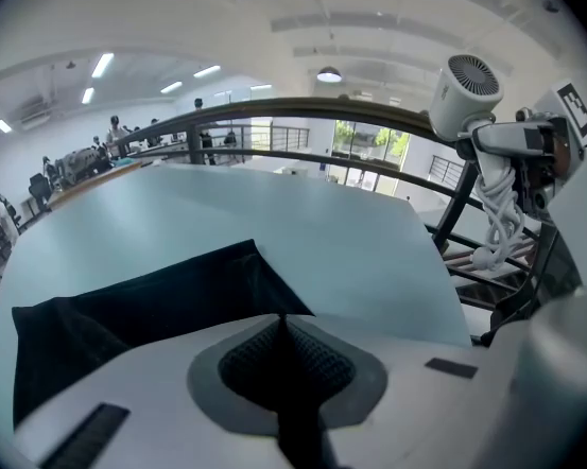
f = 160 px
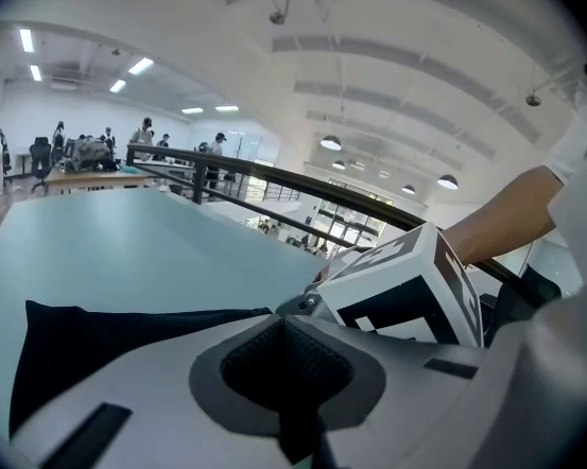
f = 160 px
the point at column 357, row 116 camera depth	405 cm
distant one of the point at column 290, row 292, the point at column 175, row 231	the point at column 175, row 231
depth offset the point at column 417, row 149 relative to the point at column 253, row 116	104 cm
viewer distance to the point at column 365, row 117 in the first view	49 cm
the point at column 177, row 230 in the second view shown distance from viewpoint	43 cm
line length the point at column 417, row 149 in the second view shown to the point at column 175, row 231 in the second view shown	644 cm
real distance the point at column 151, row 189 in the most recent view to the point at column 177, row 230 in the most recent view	58 cm
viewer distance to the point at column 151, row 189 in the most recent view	70 cm
